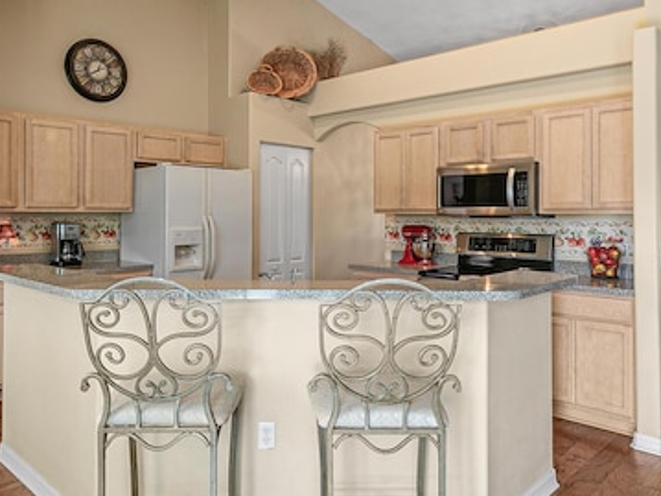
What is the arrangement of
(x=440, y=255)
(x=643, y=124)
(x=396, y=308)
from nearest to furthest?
1. (x=396, y=308)
2. (x=643, y=124)
3. (x=440, y=255)

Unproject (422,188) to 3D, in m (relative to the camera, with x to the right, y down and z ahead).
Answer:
(0.76, -0.48, 5.37)

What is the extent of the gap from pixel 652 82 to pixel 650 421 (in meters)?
1.86

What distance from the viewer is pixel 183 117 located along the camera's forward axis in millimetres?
5719

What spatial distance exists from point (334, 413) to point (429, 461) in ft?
2.18

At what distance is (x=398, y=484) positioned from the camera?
8.16ft

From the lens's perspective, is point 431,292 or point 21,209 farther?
point 21,209

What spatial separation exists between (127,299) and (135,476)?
774 mm

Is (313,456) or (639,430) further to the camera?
(639,430)

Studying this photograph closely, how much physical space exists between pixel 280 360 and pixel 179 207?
8.77ft

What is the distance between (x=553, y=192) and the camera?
15.2 ft

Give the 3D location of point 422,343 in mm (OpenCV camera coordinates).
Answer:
(352, 372, 2480)

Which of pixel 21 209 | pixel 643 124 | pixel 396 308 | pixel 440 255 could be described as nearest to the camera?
pixel 396 308

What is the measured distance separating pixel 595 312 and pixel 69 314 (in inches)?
120

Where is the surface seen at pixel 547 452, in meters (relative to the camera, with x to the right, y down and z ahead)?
(1.01, 0.96, 3.01)

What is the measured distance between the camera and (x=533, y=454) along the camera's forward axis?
286 cm

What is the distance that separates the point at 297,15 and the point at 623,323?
3.92m

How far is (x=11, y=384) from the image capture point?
311 centimetres

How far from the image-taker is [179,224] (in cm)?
484

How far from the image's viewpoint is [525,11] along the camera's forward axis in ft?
18.9

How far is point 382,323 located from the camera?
8.13 ft

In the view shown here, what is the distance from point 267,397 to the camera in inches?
97.0

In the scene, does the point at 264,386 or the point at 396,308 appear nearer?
the point at 396,308
